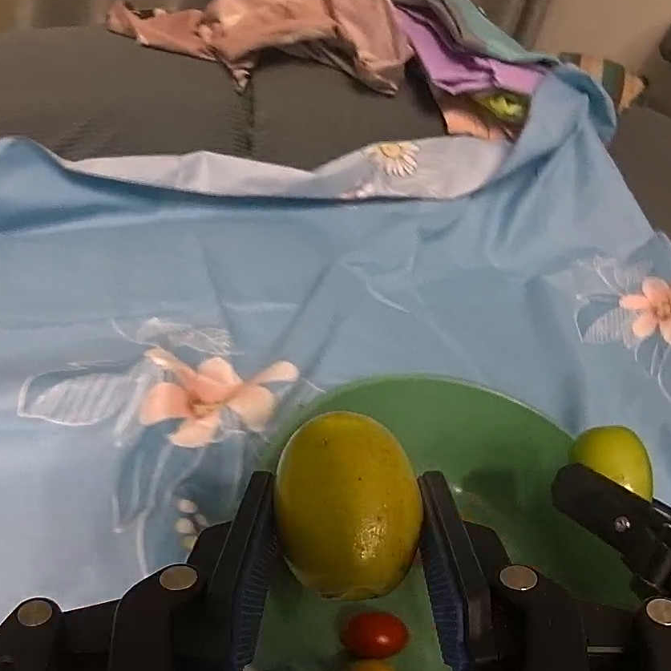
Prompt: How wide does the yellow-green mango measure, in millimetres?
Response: 32 mm

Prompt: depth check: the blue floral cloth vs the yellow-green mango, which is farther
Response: the blue floral cloth

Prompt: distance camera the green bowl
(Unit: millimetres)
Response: 286 mm

